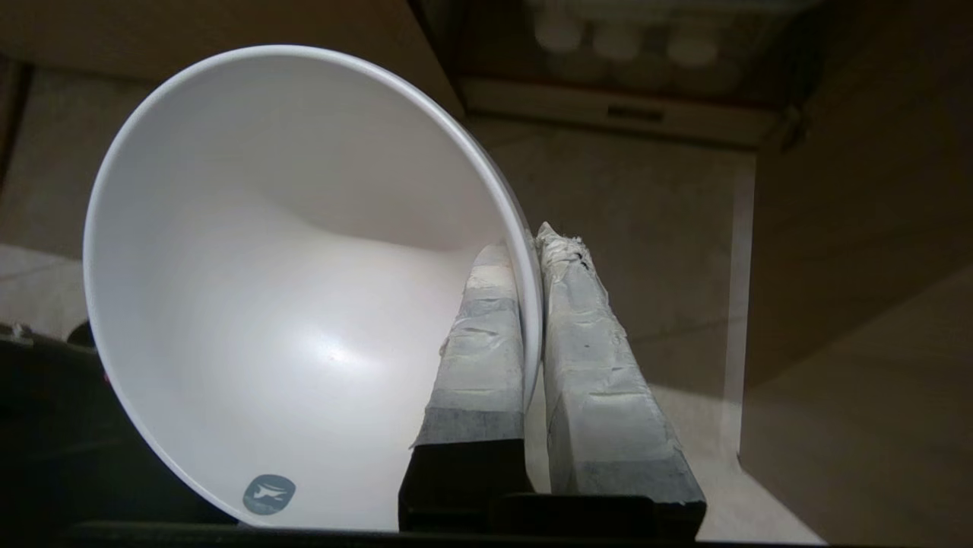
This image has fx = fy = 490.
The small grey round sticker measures 11 millimetres across.
